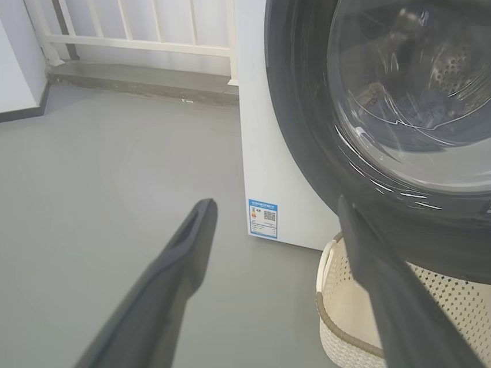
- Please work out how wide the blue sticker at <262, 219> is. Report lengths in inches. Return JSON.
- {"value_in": 2.8}
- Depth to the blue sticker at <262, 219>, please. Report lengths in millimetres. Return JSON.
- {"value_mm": 649}
